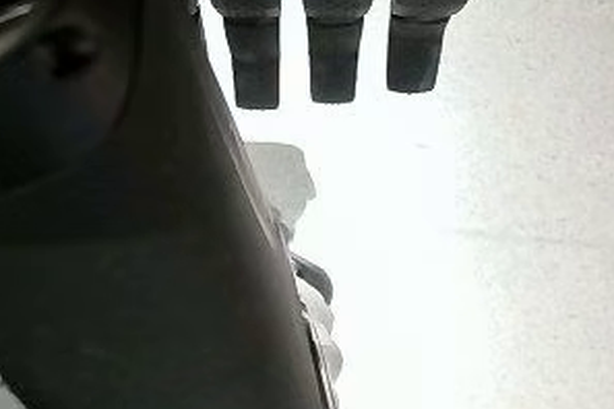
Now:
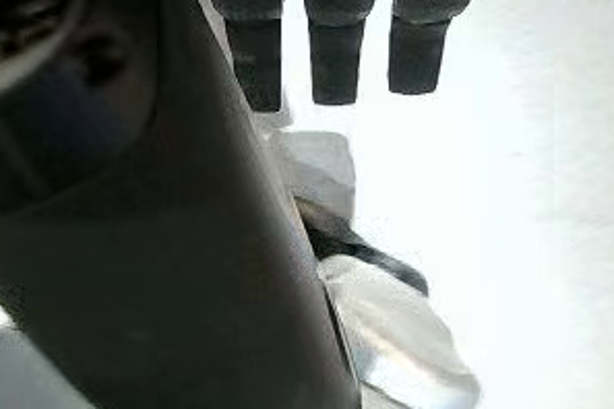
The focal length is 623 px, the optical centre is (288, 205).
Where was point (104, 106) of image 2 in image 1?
on the gripper
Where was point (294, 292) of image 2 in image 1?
on the gripper
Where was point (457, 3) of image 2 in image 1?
on the gripper
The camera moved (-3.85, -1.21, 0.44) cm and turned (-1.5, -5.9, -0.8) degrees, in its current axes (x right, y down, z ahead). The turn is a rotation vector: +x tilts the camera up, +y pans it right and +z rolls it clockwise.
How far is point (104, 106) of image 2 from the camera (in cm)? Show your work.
Same point in image 1: it moves with the camera, so can't triangulate
Estimated depth ≈ 5.3 cm
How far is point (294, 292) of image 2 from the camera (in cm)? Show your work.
Same point in image 1: it moves with the camera, so can't triangulate
Estimated depth ≈ 8.7 cm
